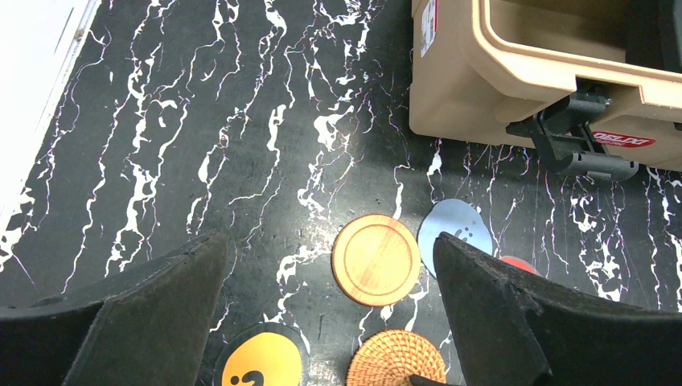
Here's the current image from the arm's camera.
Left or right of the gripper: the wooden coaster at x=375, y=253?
Right
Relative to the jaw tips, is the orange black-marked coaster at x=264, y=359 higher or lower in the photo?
Lower
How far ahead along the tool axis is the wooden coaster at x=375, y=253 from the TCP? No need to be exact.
9 cm
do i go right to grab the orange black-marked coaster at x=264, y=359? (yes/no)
No
